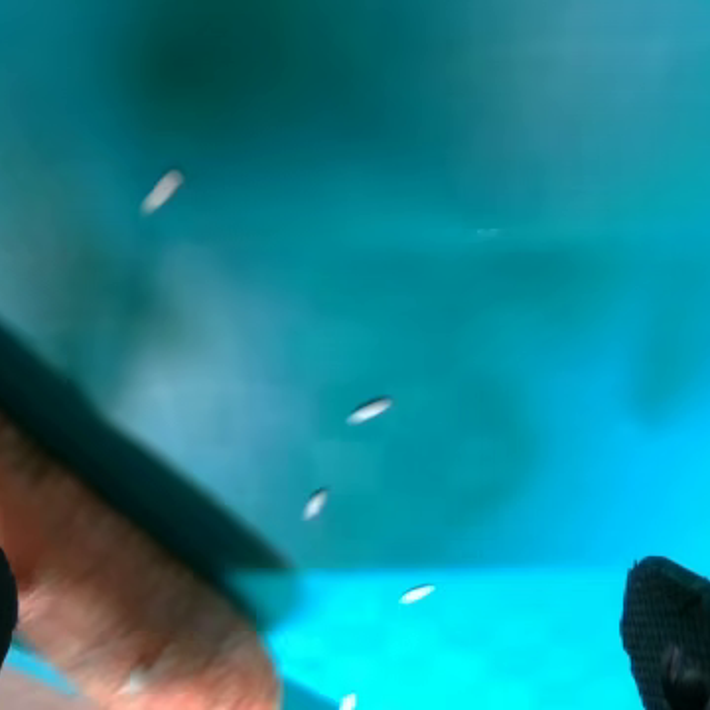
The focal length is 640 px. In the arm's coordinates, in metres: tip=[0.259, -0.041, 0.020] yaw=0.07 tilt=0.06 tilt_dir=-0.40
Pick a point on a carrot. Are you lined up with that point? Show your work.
Carrot: at (150, 641)
Spot straight below the gripper: (308, 468)
Gap right in the picture ≈ -0.027 m
Gap up in the picture ≈ -0.020 m
Picture right, in the arm's axes = (cos(yaw), sin(yaw)) = (cos(0.07), sin(0.07)) = (0.998, 0.070)
Picture up, in the arm's axes = (-sin(yaw), cos(yaw)) = (-0.070, 0.998)
Move = gap right * picture right + gap up * picture up = -0.027 * (0.998, 0.070) + (-0.020) * (-0.070, 0.998) = (-0.026, -0.022) m
New position = tip + move = (0.259, -0.041) + (-0.026, -0.022) = (0.233, -0.063) m
Distance to move = sqrt((-0.026)^2 + (-0.022)^2) = 0.034 m
Lined up (within 0.02 m)? 0.034 >= 0.02, so no
